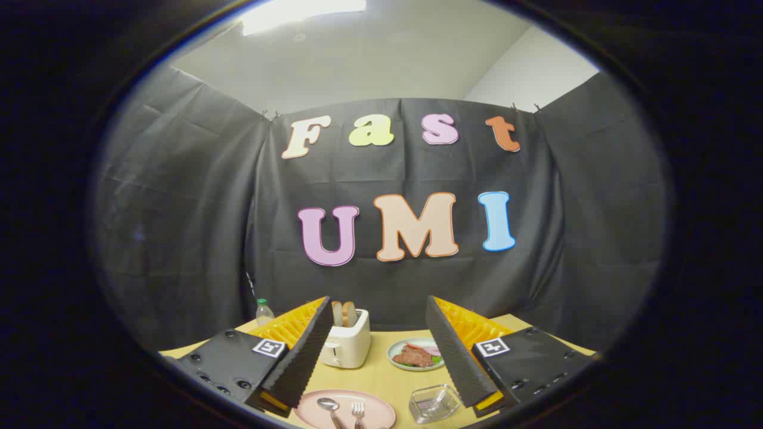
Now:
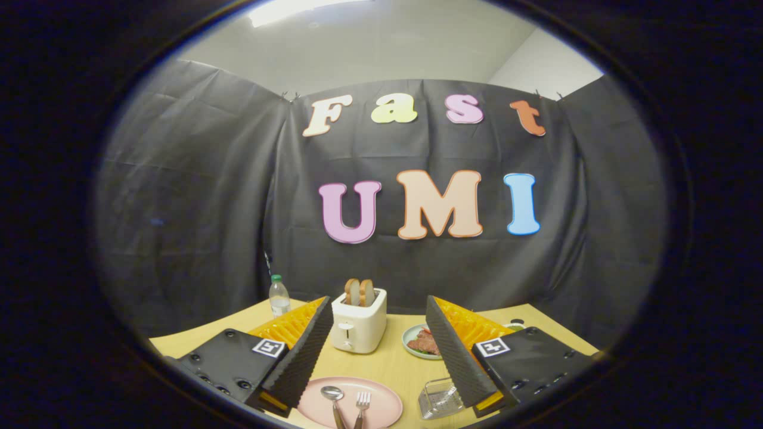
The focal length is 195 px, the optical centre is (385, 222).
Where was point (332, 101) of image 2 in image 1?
[311, 122]
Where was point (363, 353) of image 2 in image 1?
[351, 368]
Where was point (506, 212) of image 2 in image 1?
[482, 230]
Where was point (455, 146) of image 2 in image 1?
[431, 168]
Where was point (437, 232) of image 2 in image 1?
[415, 253]
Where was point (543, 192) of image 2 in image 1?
[519, 206]
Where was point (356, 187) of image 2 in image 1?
[335, 212]
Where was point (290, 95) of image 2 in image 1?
[270, 113]
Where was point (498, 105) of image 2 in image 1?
[473, 123]
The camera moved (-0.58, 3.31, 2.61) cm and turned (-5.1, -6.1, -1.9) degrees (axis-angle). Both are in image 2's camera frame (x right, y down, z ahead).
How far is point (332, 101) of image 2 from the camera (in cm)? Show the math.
In image 1: (311, 122)
Lens distortion: too large to triangulate
Depth: about 81.3 cm
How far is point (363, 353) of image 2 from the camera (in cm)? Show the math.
In image 1: (351, 368)
Lens distortion: too large to triangulate
Depth: about 40.1 cm
